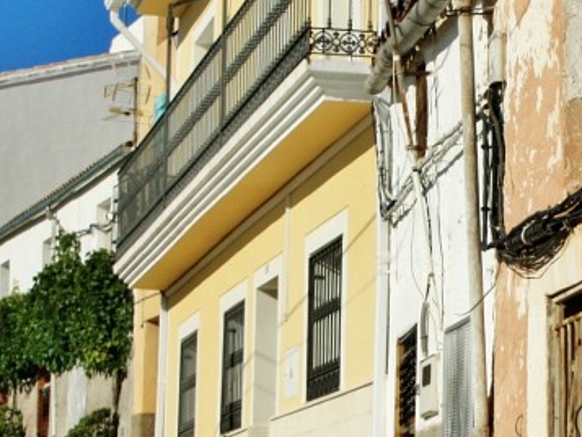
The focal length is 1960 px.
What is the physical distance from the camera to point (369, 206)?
14.6 m

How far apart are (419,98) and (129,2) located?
11.3m

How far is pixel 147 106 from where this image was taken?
88.0ft

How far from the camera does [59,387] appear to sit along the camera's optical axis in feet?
104

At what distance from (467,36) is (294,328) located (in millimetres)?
5749

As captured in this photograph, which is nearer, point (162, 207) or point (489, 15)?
point (489, 15)

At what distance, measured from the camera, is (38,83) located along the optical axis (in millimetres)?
40936

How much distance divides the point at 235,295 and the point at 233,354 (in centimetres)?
60

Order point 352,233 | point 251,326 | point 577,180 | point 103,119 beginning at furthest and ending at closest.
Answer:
point 103,119
point 251,326
point 352,233
point 577,180

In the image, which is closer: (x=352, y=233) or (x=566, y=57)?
(x=566, y=57)

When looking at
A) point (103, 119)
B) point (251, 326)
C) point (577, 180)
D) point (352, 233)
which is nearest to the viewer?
point (577, 180)

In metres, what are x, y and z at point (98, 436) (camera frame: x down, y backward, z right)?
(3.08, -28.12, -2.71)

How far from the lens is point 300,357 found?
16760 mm

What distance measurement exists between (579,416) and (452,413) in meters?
2.12

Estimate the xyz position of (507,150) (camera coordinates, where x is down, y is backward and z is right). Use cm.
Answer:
(-39, -1122, 124)

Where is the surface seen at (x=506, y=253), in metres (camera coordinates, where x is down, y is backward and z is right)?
(0.20, -10.89, 1.20)

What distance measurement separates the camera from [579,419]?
32.3 ft

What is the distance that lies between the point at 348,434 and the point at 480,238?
3796 millimetres

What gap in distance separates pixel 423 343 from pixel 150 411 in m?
13.6

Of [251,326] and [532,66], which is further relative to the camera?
[251,326]

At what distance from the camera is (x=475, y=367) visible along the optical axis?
36.8ft

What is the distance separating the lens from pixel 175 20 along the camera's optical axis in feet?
78.3

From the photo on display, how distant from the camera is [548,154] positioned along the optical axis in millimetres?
10476
